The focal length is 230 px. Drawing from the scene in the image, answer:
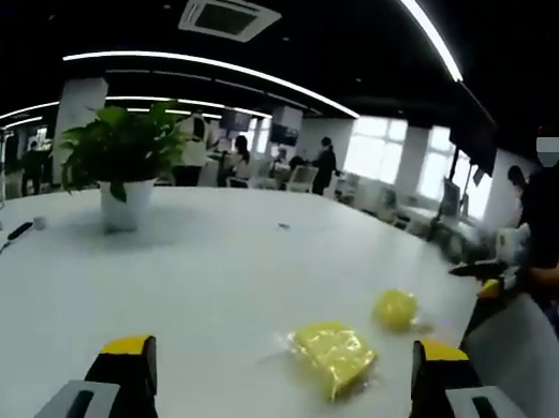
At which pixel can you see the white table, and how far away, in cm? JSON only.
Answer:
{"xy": [199, 267], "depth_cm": 39.1}

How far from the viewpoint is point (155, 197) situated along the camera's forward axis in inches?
29.95

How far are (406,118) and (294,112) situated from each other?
309.3 centimetres

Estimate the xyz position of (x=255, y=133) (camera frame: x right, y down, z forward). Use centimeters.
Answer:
(-64.9, -208.6, 599.3)

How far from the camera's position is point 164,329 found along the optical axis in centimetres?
22.9

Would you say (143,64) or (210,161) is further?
(143,64)

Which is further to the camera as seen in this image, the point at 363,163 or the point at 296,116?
the point at 296,116

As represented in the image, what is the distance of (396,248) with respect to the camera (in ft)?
2.46

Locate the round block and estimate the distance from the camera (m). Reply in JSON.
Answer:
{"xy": [397, 308], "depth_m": 0.317}

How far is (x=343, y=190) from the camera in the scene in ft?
15.04

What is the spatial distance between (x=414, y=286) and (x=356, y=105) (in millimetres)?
5307

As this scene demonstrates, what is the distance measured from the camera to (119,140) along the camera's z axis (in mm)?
371

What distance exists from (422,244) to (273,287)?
2.719 feet

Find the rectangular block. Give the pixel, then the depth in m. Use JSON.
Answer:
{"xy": [334, 357], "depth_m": 0.198}

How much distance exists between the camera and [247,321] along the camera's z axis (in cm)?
28.5

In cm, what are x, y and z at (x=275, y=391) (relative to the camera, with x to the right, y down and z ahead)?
(-0.6, 18.8, 18.0)

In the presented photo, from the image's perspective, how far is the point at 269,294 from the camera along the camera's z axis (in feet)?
1.18

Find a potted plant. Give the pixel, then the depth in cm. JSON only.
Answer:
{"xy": [123, 169], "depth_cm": 41.3}

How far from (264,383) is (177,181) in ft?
9.11

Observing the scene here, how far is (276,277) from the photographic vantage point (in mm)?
418

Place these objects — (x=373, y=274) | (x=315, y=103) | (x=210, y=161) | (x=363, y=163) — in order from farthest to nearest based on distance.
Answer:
(x=315, y=103)
(x=363, y=163)
(x=210, y=161)
(x=373, y=274)
